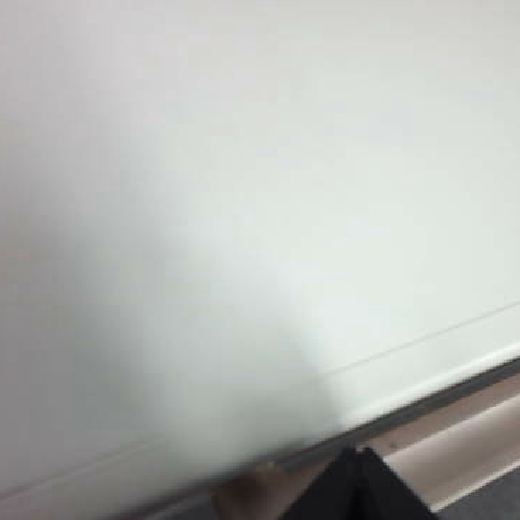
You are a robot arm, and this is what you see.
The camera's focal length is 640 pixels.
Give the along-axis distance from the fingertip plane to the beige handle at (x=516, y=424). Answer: 5.0 cm
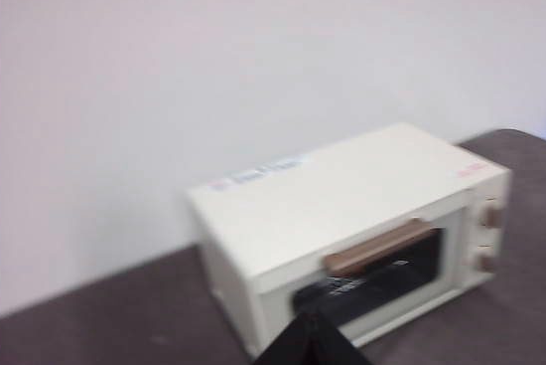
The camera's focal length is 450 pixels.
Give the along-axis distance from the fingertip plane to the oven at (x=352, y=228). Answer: 36.0 cm
